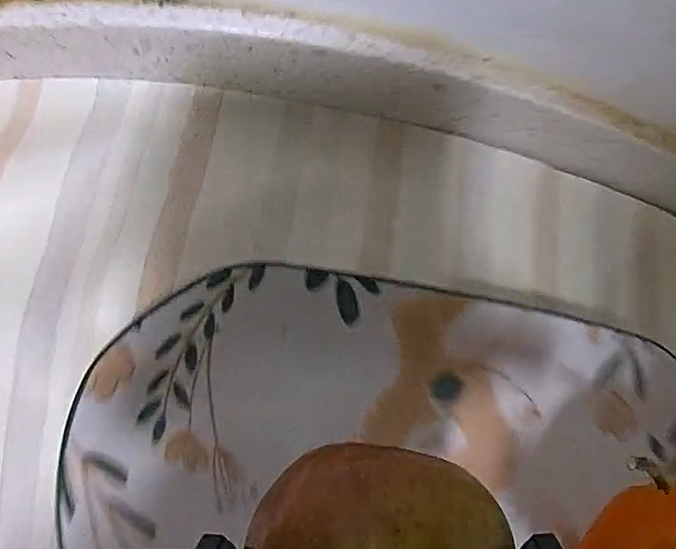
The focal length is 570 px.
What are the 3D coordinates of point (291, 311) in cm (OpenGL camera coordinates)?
(-1.6, -1.3, -19.5)

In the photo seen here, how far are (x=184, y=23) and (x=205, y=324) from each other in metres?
0.119

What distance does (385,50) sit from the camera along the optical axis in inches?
8.35

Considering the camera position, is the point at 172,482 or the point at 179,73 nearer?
the point at 172,482

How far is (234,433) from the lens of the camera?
0.188m

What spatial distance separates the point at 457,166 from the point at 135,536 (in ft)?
0.659

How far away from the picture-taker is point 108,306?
0.658 ft

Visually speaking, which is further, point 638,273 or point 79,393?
point 638,273

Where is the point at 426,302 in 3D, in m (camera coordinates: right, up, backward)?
(0.031, -0.010, -0.199)

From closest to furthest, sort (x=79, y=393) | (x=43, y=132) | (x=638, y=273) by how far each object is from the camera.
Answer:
(x=79, y=393)
(x=43, y=132)
(x=638, y=273)

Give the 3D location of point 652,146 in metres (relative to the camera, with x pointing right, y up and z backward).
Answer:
(0.144, 0.067, -0.230)

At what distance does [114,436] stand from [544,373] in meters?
0.164

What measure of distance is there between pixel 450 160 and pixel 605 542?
17.2 centimetres

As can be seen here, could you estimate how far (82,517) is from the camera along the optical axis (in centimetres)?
15.4

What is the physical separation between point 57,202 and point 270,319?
104 millimetres

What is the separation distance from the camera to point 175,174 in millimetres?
222

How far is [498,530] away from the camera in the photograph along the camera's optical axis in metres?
0.096

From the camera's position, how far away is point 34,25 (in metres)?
0.192

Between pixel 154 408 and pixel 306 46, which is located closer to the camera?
pixel 154 408

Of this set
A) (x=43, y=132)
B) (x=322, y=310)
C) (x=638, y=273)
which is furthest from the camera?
(x=638, y=273)

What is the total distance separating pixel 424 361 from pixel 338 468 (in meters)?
0.110

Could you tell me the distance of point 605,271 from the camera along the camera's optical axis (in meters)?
0.250

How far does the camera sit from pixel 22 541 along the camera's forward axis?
0.167 meters
